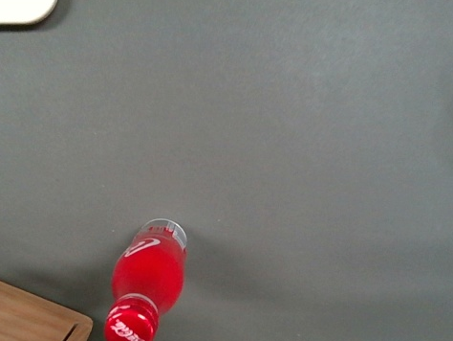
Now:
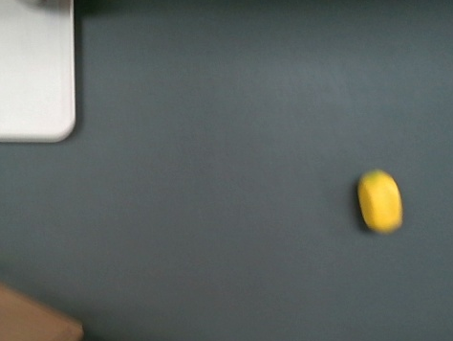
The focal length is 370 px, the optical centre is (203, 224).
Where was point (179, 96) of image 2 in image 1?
out of view
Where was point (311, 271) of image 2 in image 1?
[427, 228]
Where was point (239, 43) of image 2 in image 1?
out of view
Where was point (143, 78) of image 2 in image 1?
out of view
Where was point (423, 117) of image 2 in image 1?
out of view
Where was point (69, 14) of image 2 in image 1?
out of view
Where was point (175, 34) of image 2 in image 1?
out of view
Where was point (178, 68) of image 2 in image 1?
out of view
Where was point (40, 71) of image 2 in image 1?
out of view
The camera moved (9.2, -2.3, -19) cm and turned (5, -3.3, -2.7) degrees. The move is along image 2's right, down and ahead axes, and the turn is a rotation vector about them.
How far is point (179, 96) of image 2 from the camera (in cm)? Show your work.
Same point in image 1: out of view, so can't triangulate
Estimated depth ≈ 52.7 cm
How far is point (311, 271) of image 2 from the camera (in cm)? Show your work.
Same point in image 1: (427, 228)
Lens distortion: small
Without the rotation = (427, 228) rotated by (-5, 3.3, 2.7) degrees = (457, 273)
Disparity in x = 457 − 311 = 146 px
Pixels from centre = 457 − 203 = 254 px
Depth = (focal length × move right − pixels from centre × move ahead) / disparity = (370 × 9.2 − 254 × (-19)) / 146 = (3404 − (-4826)) / 146 = 8230 / 146 = 56.4 cm
